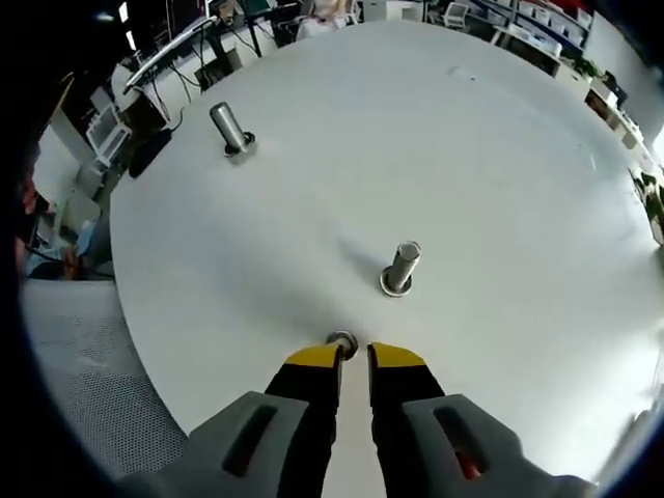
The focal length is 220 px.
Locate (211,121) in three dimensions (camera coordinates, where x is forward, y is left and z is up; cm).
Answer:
(24.2, 21.1, 18.9)

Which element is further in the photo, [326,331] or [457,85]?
[457,85]

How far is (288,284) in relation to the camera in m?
0.140

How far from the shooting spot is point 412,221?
0.493 ft

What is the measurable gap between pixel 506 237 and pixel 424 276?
0.079 meters

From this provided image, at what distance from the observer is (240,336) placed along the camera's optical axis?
0.128 m

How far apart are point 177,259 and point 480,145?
1.028ft

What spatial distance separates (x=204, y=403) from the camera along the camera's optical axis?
0.352 ft

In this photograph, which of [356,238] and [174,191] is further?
[174,191]

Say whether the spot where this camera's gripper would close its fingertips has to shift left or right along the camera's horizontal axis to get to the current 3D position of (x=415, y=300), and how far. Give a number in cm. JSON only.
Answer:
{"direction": "right", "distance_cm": 2.9}

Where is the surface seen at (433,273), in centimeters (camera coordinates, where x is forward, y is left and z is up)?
(13.5, -5.4, -1.7)

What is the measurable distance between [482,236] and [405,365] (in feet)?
0.374

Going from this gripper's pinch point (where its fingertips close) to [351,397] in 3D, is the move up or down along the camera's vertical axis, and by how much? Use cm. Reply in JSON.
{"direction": "down", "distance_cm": 3.6}

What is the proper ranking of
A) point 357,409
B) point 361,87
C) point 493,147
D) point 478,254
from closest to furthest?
point 357,409
point 478,254
point 493,147
point 361,87

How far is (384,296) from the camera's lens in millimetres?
133

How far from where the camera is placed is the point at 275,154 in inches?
7.43

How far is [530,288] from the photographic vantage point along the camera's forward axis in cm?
12.3

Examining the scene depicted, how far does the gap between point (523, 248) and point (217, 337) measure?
0.797 feet

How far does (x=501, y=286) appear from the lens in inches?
4.98

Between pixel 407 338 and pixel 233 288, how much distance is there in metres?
0.123

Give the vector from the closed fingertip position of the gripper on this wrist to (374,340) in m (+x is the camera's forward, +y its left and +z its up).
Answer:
(-0.005, -0.003, -0.001)

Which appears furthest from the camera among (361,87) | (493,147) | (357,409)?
(361,87)

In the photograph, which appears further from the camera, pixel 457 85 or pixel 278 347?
pixel 457 85

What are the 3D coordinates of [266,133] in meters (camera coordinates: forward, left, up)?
(0.205, 0.093, 0.124)

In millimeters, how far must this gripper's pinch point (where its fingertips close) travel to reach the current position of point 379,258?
50

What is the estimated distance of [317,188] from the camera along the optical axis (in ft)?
0.549

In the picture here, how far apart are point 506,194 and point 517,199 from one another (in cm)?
1.2
